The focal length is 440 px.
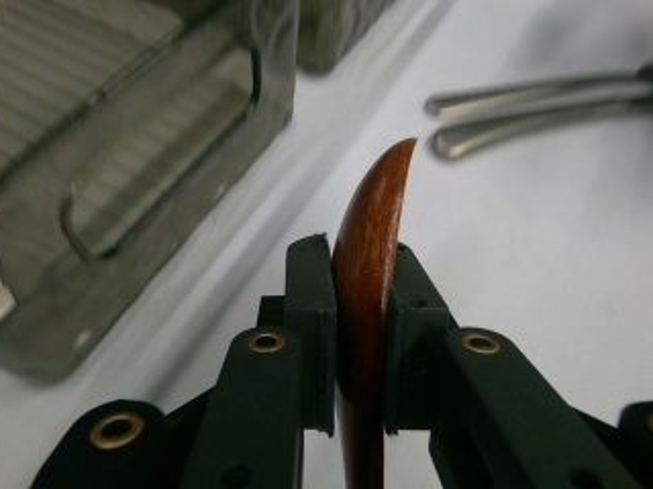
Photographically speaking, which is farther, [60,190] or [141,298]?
[141,298]

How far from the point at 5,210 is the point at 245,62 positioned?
0.09 metres

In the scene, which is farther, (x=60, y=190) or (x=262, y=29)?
(x=262, y=29)

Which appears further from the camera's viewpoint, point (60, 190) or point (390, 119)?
point (390, 119)

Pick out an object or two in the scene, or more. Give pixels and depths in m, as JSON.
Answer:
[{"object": "brown wooden spoon", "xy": [374, 200], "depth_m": 0.084}]

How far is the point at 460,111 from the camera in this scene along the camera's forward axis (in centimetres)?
21.8

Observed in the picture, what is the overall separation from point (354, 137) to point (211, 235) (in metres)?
0.08

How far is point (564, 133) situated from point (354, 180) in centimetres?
11.1

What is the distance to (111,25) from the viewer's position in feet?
0.73

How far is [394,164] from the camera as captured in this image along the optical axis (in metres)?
0.09

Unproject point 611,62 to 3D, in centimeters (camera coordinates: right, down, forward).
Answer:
(15.9, -10.2, 25.3)

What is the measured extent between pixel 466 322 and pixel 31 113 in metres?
0.20

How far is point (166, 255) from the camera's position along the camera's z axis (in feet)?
0.51

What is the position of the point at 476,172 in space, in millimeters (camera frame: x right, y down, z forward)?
(67, -32, 200)

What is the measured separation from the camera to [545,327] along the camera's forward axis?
0.17m

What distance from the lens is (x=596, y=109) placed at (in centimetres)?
22.5

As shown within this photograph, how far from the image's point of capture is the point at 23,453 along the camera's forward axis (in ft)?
0.41

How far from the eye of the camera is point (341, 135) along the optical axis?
0.666 ft
